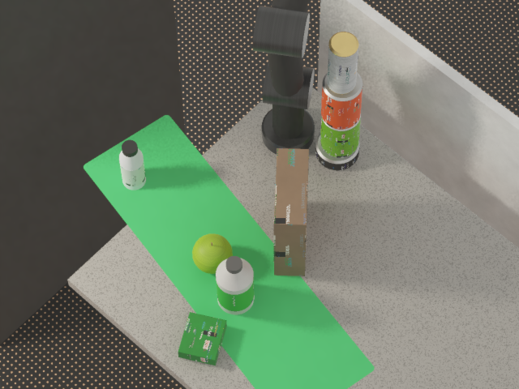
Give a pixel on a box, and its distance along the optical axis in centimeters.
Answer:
[290,211], 331.4 centimeters

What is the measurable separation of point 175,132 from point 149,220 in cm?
19.9

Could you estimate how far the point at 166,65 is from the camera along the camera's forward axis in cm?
409.0

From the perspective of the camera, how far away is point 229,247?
3.455 meters

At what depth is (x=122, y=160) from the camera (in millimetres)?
3497

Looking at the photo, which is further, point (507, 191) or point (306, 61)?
point (306, 61)

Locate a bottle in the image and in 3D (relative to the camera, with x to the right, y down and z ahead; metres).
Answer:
(235,285), at (-0.043, 0.165, 3.355)

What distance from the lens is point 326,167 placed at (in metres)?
3.590

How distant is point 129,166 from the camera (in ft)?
11.474

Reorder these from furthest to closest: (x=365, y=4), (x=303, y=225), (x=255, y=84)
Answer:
(x=255, y=84) > (x=365, y=4) > (x=303, y=225)

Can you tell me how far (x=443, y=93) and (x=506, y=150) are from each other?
0.523 feet

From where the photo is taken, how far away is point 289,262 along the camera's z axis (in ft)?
11.270

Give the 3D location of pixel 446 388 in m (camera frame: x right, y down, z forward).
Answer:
(0.340, 0.353, 3.376)

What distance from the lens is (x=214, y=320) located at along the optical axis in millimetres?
3416

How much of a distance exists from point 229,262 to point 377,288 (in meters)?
0.312

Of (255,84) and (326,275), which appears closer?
(326,275)

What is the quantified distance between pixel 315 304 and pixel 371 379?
0.182 metres

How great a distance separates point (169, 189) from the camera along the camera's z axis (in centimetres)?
357.7

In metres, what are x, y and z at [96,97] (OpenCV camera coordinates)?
(-0.344, -0.205, 3.926)
